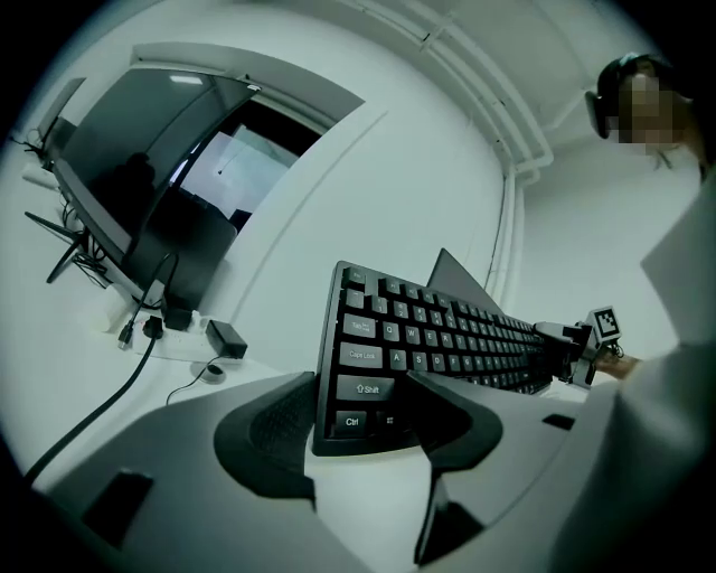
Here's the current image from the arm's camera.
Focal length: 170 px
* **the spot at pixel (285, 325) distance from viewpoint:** 46.2 centimeters
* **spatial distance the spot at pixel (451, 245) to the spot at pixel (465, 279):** 38.4 centimeters
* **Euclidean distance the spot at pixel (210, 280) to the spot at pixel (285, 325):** 23.2 centimeters
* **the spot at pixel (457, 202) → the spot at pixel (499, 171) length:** 92.8 centimeters
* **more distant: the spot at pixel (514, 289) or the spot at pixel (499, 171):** the spot at pixel (499, 171)
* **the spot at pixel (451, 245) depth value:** 74.3 centimeters
